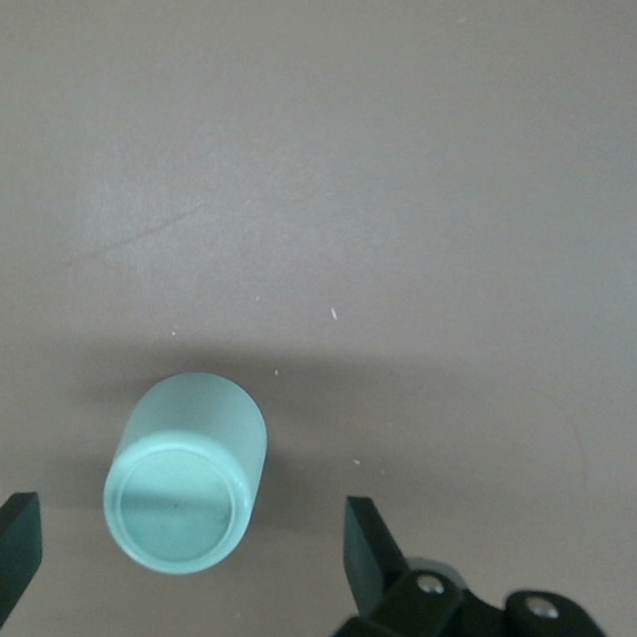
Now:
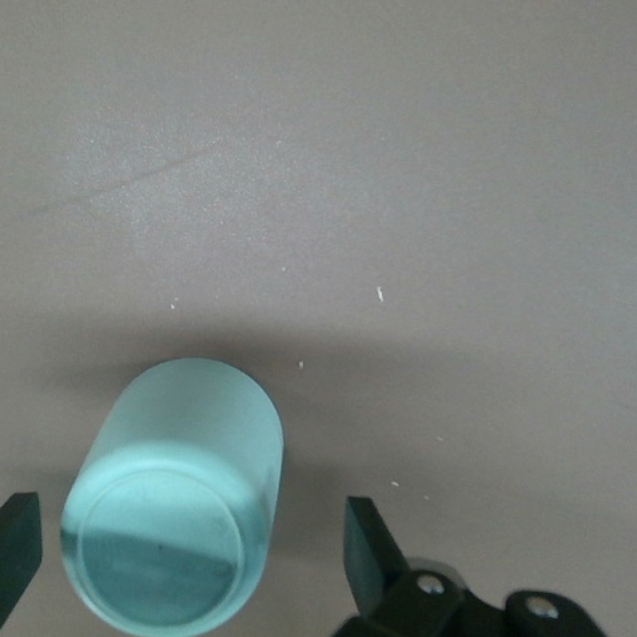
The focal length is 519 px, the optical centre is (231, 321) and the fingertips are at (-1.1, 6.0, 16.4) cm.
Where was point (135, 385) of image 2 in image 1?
[149, 394]
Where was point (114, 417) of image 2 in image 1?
[135, 417]
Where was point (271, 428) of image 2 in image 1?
[256, 424]
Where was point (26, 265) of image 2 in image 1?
[56, 307]
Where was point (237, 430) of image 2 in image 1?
[229, 424]
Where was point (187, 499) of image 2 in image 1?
[195, 470]
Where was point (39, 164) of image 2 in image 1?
[64, 230]
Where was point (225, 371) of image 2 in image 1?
[218, 382]
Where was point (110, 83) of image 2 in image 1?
[115, 165]
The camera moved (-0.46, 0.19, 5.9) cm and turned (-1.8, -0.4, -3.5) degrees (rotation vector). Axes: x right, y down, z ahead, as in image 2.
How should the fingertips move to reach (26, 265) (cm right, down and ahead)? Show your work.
Same point in image 1: (56, 307)
Lens distortion: small
Corrected for the turn = (56, 307) rotated by (1.8, 0.4, 3.5) degrees = (61, 280)
Disparity in x = 61 - 26 = 35 px
Pixels from centre = 61 - 231 = -170 px
Depth = (focal length * move right - pixels from centre * move ahead) / disparity = (519 * (-0.46) - (-170) * 5.9) / 35 = (-238.74 - (-1003)) / 35 = 764.26 / 35 = 21.8 cm
Right of the camera = (x - centre x) * depth / focal length = (26 - 231) * 21.8 / 519 = -8.6 cm
Down from the camera = (y - centre y) * depth / focal length = (265 - 321) * 21.8 / 519 = -2.4 cm
From the fingertips = (right, down, depth) - fingertips = (-8.6, -2.4, 21.8) - (-1.1, 6.0, 16.4) = (-7.5, -8.4, 5.4) cm
Is that point where the fingertips would close? no
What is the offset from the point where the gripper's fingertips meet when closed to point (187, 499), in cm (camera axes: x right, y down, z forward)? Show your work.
Same point in image 1: (195, 470)
Lens distortion: small
Corrected for the turn = (195, 470) rotated by (1.8, 0.4, 3.5) degrees = (190, 450)
Disparity in y = 450 - 499 = -49 px
Pixels from centre = 450 - 321 = 129 px
Depth = (focal length * move down - pixels from centre * move ahead) / disparity = (519 * 0.19 - 129 * 5.9) / (-49) = (98.61 - 761.1) / (-49) = -662.49 / (-49) = 13.5 cm
Right of the camera = (x - centre x) * depth / focal length = (187 - 231) * 13.5 / 519 = -1.1 cm
Down from the camera = (y - centre y) * depth / focal length = (499 - 321) * 13.5 / 519 = 4.6 cm
From the fingertips = (right, down, depth) - fingertips = (-1.1, 4.6, 13.5) - (-1.1, 6.0, 16.4) = (0.0, -1.4, -2.9) cm
Is that point where the fingertips would close? maybe
